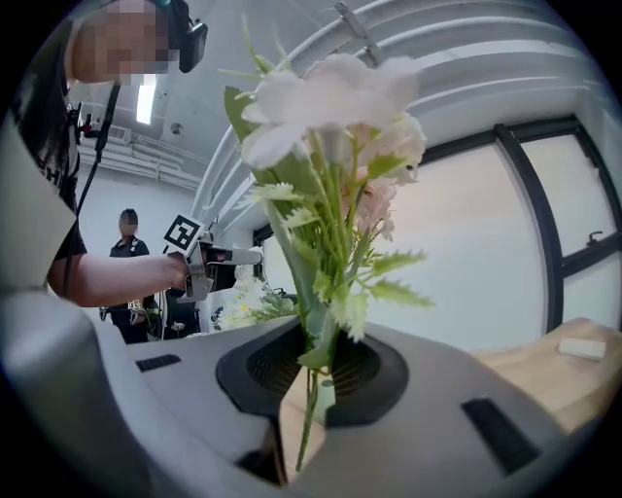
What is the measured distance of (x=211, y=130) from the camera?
1563mm

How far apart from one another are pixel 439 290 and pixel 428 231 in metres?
0.35

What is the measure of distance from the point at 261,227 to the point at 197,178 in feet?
5.13

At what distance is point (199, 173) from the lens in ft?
6.72

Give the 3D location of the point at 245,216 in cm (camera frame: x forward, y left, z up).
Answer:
(174.6, 86.0, 37.3)

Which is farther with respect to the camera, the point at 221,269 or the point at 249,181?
the point at 249,181

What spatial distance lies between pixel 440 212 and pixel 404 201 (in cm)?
24.2

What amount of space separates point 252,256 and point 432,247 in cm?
94.8

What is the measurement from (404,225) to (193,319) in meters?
2.83

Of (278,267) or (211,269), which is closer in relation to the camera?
(211,269)

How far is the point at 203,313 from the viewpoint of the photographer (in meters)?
1.88

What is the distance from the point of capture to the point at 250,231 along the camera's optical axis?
78.52 inches

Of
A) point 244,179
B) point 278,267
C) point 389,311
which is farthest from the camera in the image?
point 278,267

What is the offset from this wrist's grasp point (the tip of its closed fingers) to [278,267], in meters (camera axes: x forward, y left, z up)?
(1.555, 0.396, -0.204)

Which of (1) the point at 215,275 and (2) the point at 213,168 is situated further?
(2) the point at 213,168

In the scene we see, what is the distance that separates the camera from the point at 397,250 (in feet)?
2.88

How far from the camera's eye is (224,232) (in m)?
2.28

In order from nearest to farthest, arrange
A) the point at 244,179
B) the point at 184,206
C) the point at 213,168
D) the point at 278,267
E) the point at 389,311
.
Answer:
the point at 389,311
the point at 213,168
the point at 244,179
the point at 278,267
the point at 184,206

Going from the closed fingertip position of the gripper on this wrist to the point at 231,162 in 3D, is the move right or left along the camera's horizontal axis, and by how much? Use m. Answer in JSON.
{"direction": "left", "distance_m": 0.706}

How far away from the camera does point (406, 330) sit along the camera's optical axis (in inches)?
29.80

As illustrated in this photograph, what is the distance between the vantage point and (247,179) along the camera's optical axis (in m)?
1.27

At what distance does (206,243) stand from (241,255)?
70 mm

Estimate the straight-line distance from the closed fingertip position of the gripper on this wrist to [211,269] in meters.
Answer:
0.23

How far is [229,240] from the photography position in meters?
1.98

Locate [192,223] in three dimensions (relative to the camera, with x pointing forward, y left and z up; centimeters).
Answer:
(21.9, 21.6, 4.1)

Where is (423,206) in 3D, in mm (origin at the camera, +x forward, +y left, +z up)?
(787, -698, 248)

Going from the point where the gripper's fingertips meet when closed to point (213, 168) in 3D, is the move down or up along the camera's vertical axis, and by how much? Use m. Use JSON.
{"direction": "up", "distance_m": 0.714}
